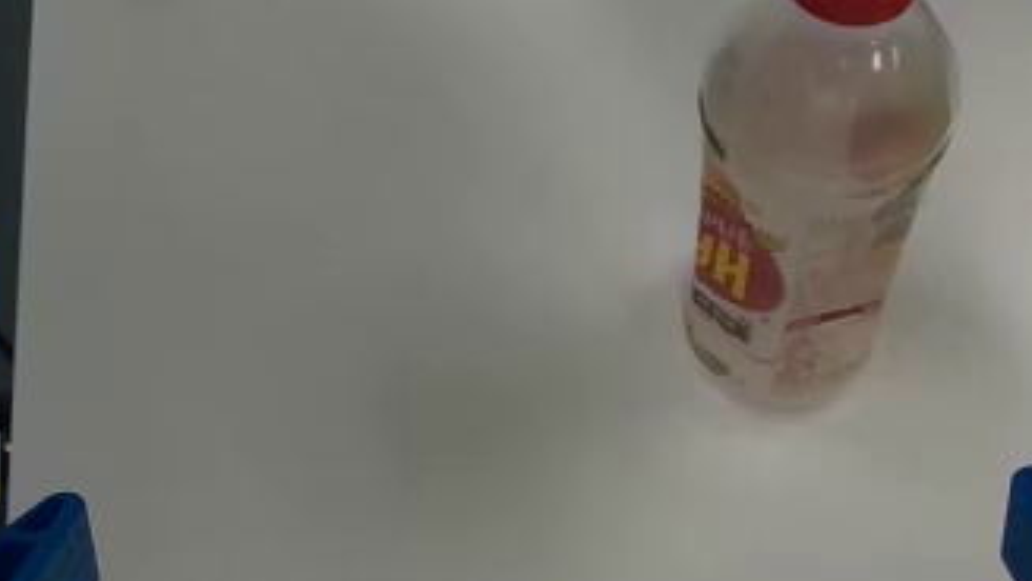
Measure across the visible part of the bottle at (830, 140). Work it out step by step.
Real size ≈ 6.1 cm
Edge pixels: (702, 92), (927, 176)
Apparent size = √((927 − 702)² + (176 − 92)²) = 240 px
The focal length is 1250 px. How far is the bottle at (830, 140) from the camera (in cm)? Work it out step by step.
Depth = focal length × real size ÷ apparent size = 1250 × 6.1 ÷ 240 = 31.8 cm
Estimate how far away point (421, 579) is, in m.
0.40
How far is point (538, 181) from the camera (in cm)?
48.7
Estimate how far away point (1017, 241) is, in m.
0.46
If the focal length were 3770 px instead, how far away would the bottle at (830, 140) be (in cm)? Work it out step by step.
Depth = focal length × real size ÷ apparent size = 3770 × 6.1 ÷ 240 = 95.8 cm
